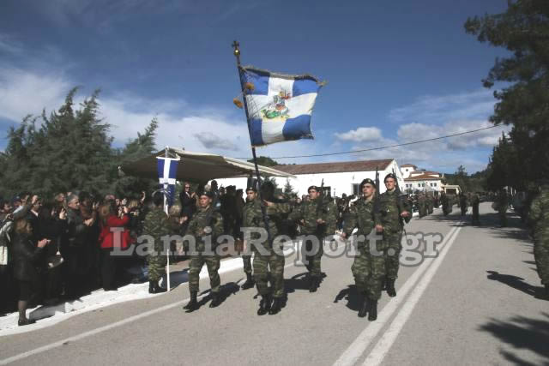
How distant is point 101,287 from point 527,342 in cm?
681

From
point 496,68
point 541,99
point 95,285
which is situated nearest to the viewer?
point 95,285

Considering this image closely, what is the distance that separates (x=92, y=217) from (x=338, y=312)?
186 inches

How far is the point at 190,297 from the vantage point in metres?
6.61

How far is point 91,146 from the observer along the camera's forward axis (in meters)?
14.3

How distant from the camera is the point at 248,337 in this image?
456 cm

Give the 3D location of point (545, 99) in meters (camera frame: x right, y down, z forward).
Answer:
(11.74, -3.63, 17.03)

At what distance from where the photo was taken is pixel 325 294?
6.63 meters

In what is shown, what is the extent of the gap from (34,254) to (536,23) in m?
22.2

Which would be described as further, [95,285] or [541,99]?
[541,99]

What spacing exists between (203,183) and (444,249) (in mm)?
8246

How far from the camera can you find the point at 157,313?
5.73m

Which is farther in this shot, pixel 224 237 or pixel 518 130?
pixel 518 130

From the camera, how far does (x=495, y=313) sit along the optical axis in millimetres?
5285

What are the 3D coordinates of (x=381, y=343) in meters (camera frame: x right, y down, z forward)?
(1.15, 1.73, 4.26)

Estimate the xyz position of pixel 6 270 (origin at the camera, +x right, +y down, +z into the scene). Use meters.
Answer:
(-3.84, 1.25, 5.65)

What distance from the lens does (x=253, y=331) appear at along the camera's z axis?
15.7 feet

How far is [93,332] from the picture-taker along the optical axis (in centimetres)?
492

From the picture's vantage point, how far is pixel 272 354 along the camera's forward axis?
4004mm

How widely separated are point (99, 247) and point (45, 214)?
1542 mm

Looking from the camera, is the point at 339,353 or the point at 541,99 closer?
the point at 339,353

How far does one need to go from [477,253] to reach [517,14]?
48.0 feet

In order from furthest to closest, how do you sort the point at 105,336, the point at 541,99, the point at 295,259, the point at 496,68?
the point at 496,68 → the point at 541,99 → the point at 295,259 → the point at 105,336
